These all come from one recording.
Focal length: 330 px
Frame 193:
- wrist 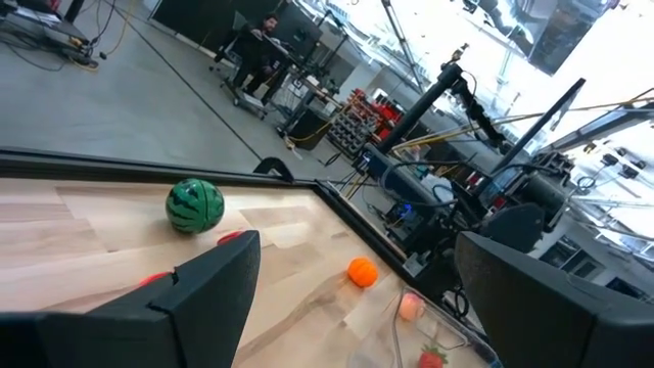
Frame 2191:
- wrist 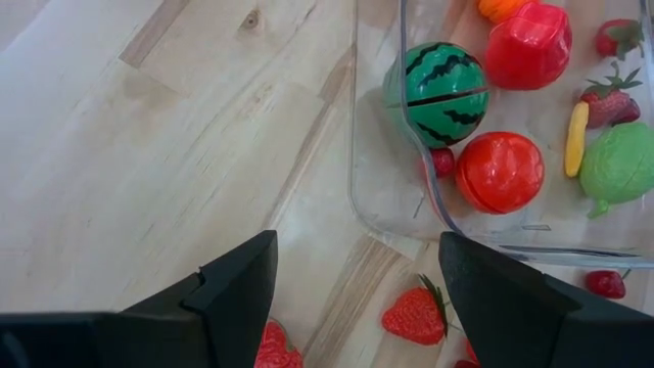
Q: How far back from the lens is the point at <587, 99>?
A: 0.28 metres
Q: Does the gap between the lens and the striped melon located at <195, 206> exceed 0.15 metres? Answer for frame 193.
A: Yes
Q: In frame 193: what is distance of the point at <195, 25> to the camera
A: 3.90 metres
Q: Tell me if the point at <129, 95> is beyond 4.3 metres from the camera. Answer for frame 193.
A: No
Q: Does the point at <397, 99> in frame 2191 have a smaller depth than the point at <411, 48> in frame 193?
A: Yes
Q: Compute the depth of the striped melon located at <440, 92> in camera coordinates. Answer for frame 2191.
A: 0.18 metres
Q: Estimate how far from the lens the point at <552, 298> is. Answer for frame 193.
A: 0.07 metres
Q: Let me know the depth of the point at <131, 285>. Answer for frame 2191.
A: 0.18 metres
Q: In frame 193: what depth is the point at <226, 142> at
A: 2.65 metres
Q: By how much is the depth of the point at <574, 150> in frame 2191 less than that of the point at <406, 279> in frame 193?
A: 0.43 metres
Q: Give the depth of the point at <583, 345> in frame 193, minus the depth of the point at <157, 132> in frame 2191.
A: -0.13 metres
